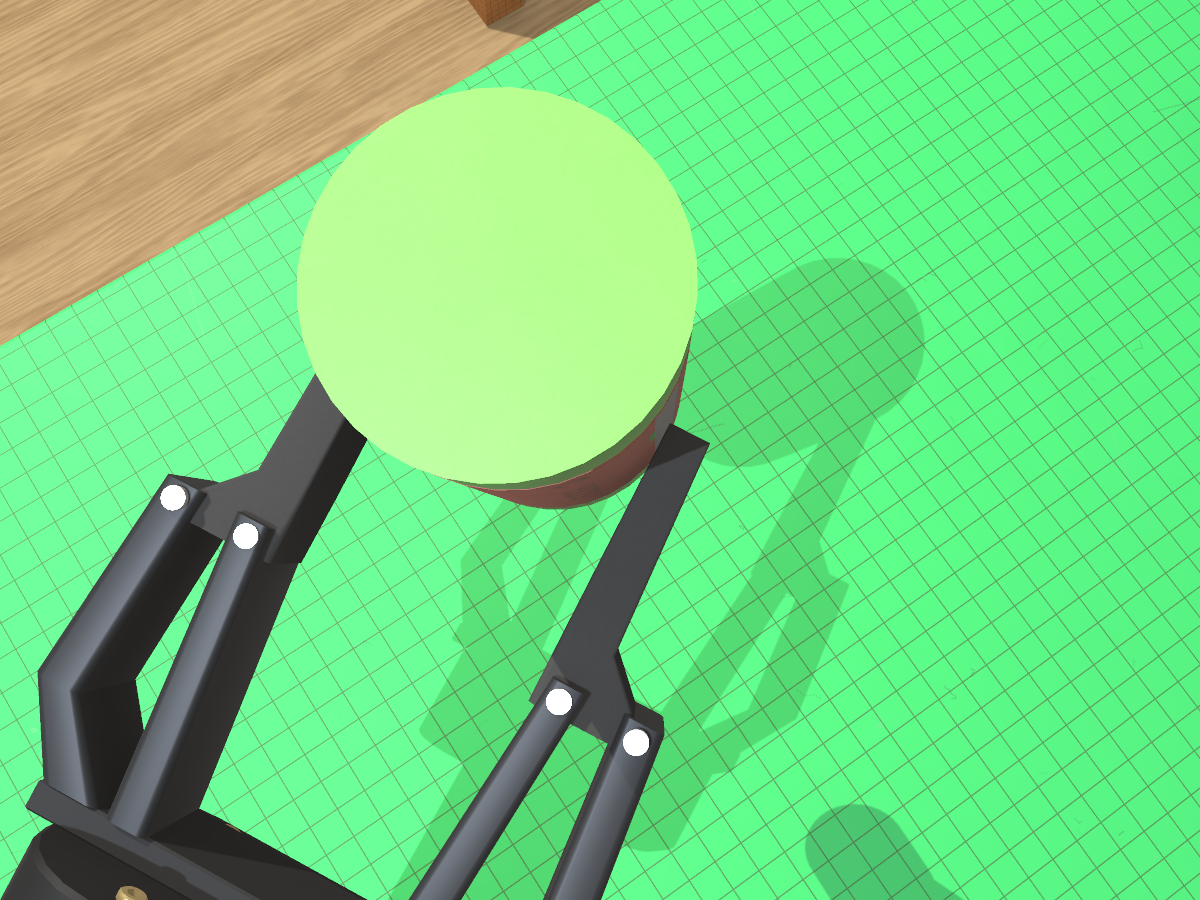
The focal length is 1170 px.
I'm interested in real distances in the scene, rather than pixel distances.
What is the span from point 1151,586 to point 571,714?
31.0cm

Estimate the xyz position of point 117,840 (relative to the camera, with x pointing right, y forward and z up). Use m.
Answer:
(-0.085, 0.206, -0.069)

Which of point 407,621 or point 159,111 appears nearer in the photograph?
point 407,621

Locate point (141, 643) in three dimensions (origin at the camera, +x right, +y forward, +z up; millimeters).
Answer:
(-88, 223, -37)

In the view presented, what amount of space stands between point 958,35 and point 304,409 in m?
0.374

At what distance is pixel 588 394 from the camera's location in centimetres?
15.0

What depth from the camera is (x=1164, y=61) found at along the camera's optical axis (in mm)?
482

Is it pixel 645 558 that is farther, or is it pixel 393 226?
pixel 645 558

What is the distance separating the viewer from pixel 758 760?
413 mm

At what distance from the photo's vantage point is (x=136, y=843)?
20.6 centimetres

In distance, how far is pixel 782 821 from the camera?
1.339ft

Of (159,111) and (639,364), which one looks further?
(159,111)

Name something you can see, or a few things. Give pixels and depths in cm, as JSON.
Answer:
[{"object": "bottle", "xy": [503, 295], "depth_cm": 15.2}]

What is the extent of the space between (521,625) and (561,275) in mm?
283

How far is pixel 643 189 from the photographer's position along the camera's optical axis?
15.2cm

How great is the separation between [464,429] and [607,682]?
0.073 m

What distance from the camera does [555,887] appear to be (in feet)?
0.662

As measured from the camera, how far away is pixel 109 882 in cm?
19.7
